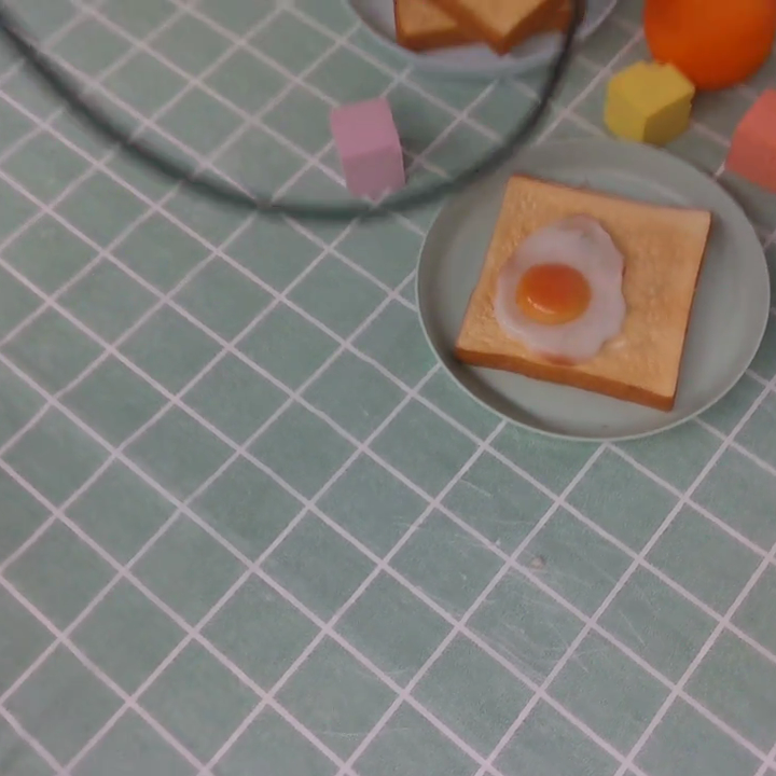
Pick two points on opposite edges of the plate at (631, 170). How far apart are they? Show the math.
True span: about 18.4 cm
Edge pixels: (460, 384), (732, 199)
Span in pixels = sqrt((732 - 460)^2 + (384 - 199)^2) = 329 px
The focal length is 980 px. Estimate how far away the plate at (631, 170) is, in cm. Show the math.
Depth = focal length * true span / span in pixels = 980 * 18.4 / 329 = 54.8 cm
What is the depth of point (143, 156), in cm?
58.7
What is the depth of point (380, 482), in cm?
49.5
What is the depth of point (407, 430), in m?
0.507
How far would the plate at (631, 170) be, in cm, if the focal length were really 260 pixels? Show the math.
Depth = focal length * true span / span in pixels = 260 * 18.4 / 329 = 14.5 cm
